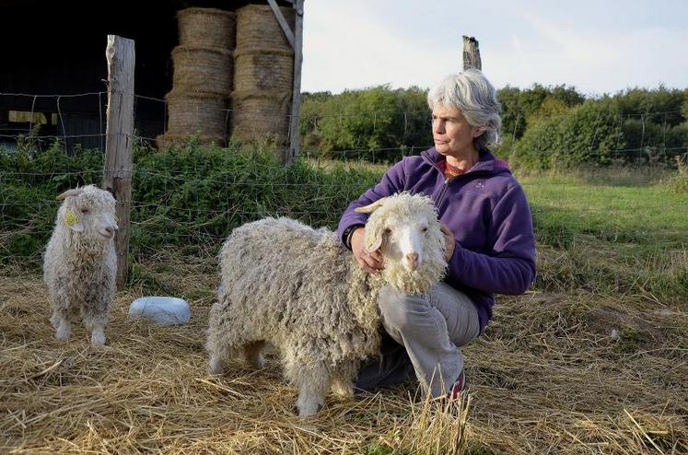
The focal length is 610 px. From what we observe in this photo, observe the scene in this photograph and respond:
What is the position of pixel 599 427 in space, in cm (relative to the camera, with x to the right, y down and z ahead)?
(114, 89, 273)

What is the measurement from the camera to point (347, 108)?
1524 cm

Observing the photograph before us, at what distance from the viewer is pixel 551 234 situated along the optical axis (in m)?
6.47

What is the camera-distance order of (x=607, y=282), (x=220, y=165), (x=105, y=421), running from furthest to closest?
(x=220, y=165) > (x=607, y=282) > (x=105, y=421)

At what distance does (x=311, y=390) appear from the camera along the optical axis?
9.12 feet

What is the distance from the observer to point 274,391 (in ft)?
9.98

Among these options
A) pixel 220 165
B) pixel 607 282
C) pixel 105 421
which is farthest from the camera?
pixel 220 165

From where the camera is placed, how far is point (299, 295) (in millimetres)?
2893

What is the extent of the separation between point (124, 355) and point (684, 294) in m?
4.59

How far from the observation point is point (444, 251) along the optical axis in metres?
2.70

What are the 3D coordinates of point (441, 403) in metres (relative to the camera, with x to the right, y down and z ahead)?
(0.41, 0.74, 2.58)

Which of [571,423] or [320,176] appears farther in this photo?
[320,176]

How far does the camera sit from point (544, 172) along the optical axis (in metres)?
12.7

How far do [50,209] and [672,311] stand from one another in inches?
218

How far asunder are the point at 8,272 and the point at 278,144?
4.40 meters

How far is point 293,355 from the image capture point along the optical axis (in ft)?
9.36

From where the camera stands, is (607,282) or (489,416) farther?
(607,282)

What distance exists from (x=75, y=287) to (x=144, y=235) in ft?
6.46

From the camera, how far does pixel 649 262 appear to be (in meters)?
5.86

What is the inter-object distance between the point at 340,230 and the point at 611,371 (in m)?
2.14

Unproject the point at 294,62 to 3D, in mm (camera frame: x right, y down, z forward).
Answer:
(-728, -2421, 8977)

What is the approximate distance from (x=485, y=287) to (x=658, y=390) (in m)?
1.49

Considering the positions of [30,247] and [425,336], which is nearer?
[425,336]
